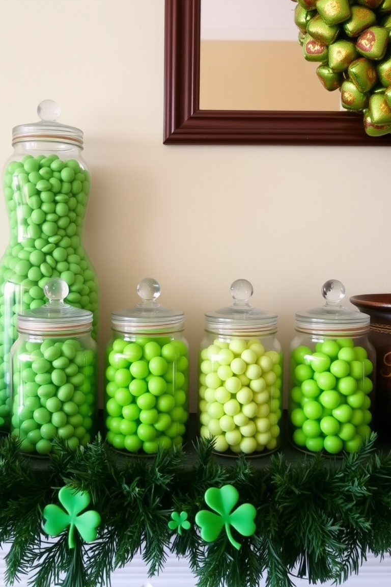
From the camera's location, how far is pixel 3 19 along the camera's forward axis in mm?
837

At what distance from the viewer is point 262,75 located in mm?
860

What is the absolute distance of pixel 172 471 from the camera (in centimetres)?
60

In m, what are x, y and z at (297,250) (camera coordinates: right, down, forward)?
(0.17, -0.07, 0.88)

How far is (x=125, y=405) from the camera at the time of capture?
2.19 feet

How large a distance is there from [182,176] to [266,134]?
147mm

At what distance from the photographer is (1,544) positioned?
64 centimetres

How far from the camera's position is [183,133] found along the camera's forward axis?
84cm

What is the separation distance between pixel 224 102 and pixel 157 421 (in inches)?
20.0

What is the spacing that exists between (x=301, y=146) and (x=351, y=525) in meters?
0.56

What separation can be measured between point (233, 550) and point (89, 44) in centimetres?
75

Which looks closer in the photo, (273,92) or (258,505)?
(258,505)

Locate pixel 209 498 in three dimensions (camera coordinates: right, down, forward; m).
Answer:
(0.01, 0.21, 0.56)

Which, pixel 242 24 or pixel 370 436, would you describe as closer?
pixel 370 436

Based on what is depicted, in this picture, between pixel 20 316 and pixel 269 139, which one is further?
pixel 269 139

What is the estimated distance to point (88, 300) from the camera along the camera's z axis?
2.52ft

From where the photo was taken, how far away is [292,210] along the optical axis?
0.87 metres

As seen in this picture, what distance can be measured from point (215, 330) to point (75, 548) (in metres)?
0.31

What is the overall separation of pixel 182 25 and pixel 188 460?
0.65 m

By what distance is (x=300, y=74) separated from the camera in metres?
0.86

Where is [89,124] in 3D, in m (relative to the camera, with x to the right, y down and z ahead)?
(-0.17, -0.27, 0.85)
